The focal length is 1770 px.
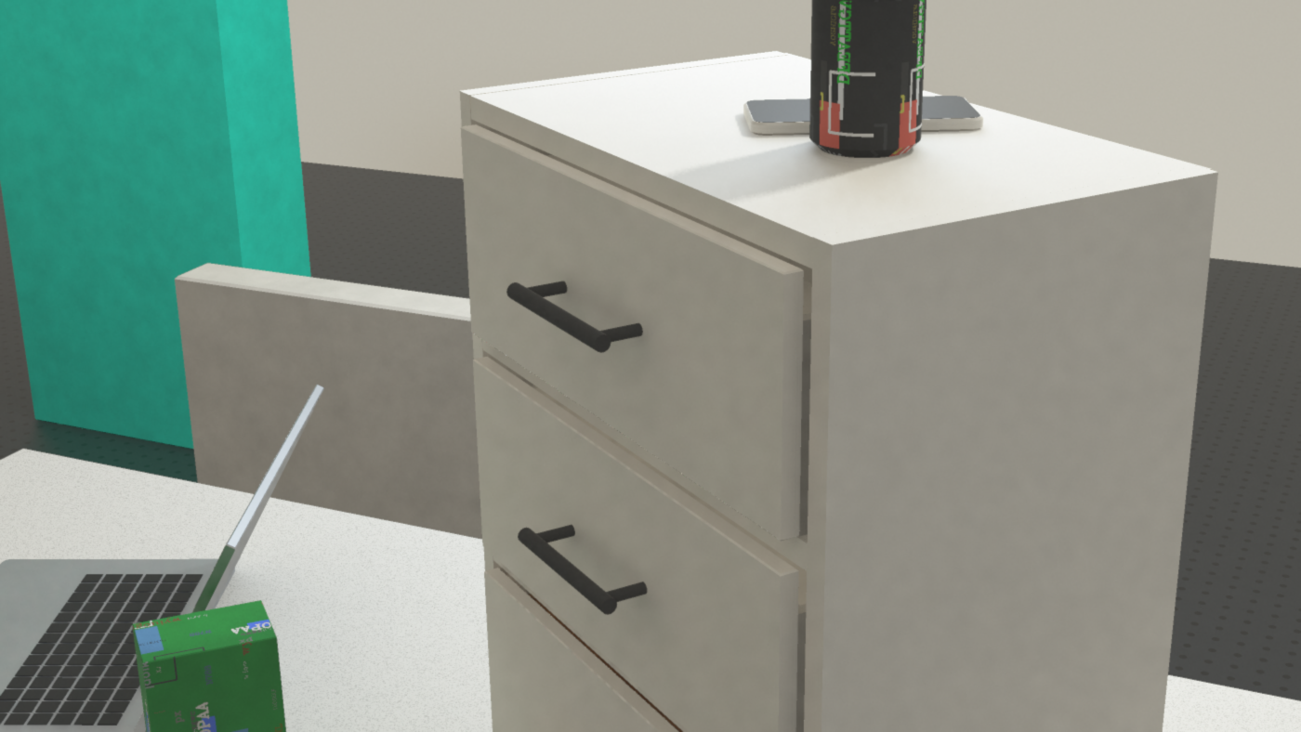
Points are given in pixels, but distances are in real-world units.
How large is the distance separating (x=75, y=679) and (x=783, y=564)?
785mm

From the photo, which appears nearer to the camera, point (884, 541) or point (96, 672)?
point (884, 541)

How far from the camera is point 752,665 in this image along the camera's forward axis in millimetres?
997

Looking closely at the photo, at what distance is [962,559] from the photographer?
3.223 ft

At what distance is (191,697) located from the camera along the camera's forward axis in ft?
4.13

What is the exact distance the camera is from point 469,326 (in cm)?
247.2

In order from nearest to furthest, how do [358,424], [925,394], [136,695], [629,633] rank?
[925,394] < [629,633] < [136,695] < [358,424]

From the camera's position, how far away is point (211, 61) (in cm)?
374.0

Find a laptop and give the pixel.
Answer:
(92, 619)

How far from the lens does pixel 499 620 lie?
4.343 feet

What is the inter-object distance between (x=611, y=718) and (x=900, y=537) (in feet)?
1.02

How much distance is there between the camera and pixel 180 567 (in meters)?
1.69

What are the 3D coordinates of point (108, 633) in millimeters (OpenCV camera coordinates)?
(-480, 236, 1570)

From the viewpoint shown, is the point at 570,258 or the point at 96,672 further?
the point at 96,672

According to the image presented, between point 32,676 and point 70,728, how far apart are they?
100 millimetres

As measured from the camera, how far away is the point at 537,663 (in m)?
1.27

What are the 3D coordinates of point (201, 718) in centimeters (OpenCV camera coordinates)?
(-32.1, 25.2, 126.6)

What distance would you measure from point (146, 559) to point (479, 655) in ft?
1.24
